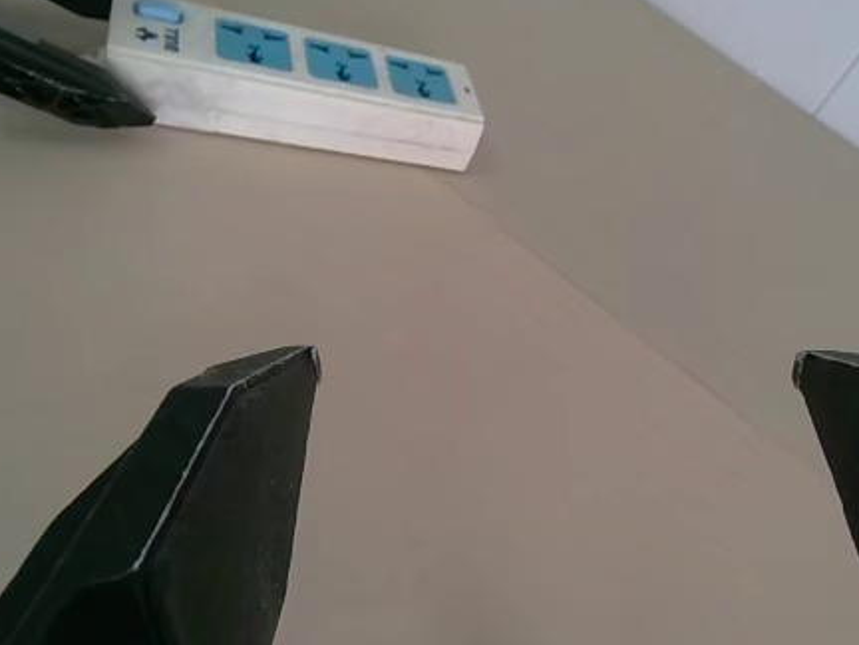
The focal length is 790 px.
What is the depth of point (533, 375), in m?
0.347
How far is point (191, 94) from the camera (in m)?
0.345
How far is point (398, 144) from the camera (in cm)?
39.6
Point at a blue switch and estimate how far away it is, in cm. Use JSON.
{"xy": [154, 8], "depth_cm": 34.8}
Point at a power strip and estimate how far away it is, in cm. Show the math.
Pixel: (223, 72)
Opposite edges: (105, 47), (479, 132)
Apparent size = sqrt((479 - 105)**2 + (132 - 47)**2) = 384 px
Physical size ~ 17.5 cm
Distance = focal length * physical size / apparent size = 790 * 17.5 / 384 = 36.0 cm
